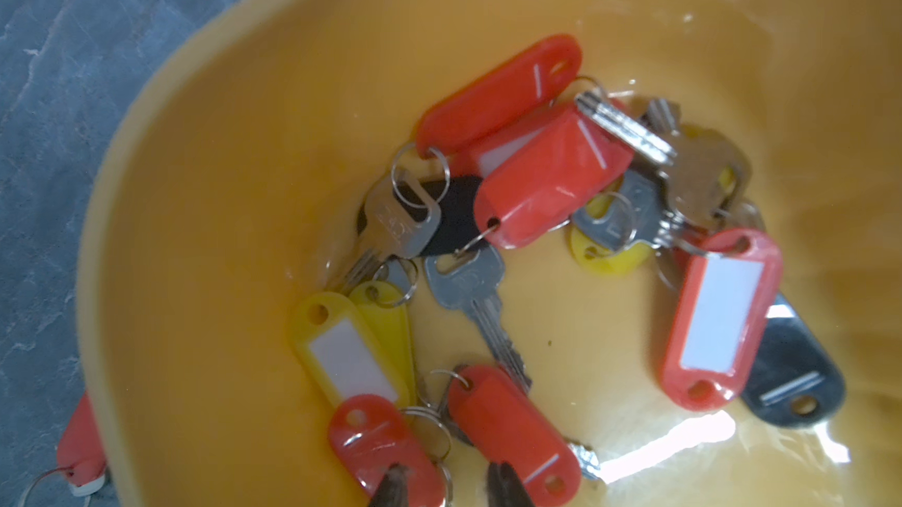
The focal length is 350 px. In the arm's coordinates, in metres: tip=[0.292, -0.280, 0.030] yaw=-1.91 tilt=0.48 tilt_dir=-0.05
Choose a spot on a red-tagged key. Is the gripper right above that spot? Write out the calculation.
Red-tagged key: at (497, 416)
Going straight down, the gripper lands at: (457, 443)
Offset right in the picture ≈ 0.013 m
Offset up in the picture ≈ 0.011 m
Picture right, in the arm's axes = (cos(yaw), sin(yaw)) = (cos(-1.91), sin(-1.91)) = (-0.333, -0.943)
Picture up, in the arm's axes = (-sin(yaw), cos(yaw)) = (0.943, -0.333)
Move = offset right · picture right + offset up · picture up = 0.013 · (-0.333, -0.943) + 0.011 · (0.943, -0.333) = (0.006, -0.016) m
Target = tip + move = (0.292, -0.280) + (0.006, -0.016) = (0.298, -0.296) m
Distance to move = √(0.006² + (-0.016)²) = 0.017 m
Lined up (within 0.02 m)? 0.017 < 0.02, so yes
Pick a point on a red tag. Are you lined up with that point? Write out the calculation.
Red tag: at (531, 79)
Going straight down, the gripper lands at: (457, 443)
Offset right in the picture ≈ 0.023 m
Offset up in the picture ≈ 0.100 m
Picture right, in the arm's axes = (cos(yaw), sin(yaw)) = (cos(-1.91), sin(-1.91)) = (-0.333, -0.943)
Picture up, in the arm's axes = (-sin(yaw), cos(yaw)) = (0.943, -0.333)
Move = offset right · picture right + offset up · picture up = 0.023 · (-0.333, -0.943) + 0.100 · (0.943, -0.333) = (0.087, -0.055) m
Target = tip + move = (0.292, -0.280) + (0.087, -0.055) = (0.379, -0.335) m
Distance to move = √(0.087² + (-0.055)²) = 0.103 m
Lined up (within 0.02 m)? 0.103 ≥ 0.02, so no
